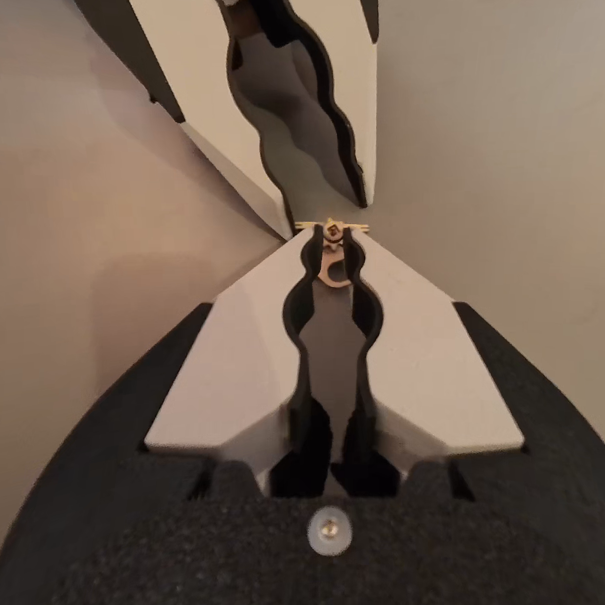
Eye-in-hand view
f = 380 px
<question>Give the 3D distance separating the point at (169, 345) and the point at (364, 24). Write numbers in words.</question>
<answer>thirteen centimetres</answer>
<question>Which is the closer of the two, the point at (169, 345) or the point at (364, 24)?</question>
<answer>the point at (169, 345)</answer>
<question>Depth to the point at (241, 191), please. Write numbers in words.</question>
<answer>fifteen centimetres</answer>
<question>Depth to the point at (442, 404), please. Write numbers in words.</question>
<answer>seven centimetres</answer>
